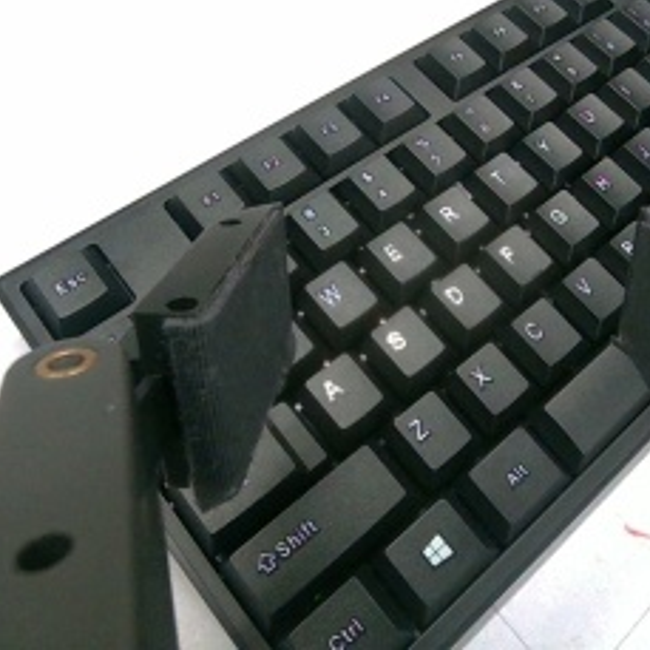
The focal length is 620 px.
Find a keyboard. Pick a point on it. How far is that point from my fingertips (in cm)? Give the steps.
Where the fingertips would meet: at (444, 282), depth ≈ 10.8 cm
Keyboard: at (464, 174), depth ≈ 17.1 cm
Forward = object depth − fingertip depth = 17.1 − 10.8 = 6.3 cm
Right of the fingertips ≈ 0.8 cm
Down from the fingertips ≈ -3.3 cm
Straight-line distance = √(forward² + right² + down²) = √(6.3² + 0.8² + (-3.3)²) = 7.2 cm
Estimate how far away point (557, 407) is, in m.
0.14
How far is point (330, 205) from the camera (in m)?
0.16
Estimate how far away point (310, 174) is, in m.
0.16
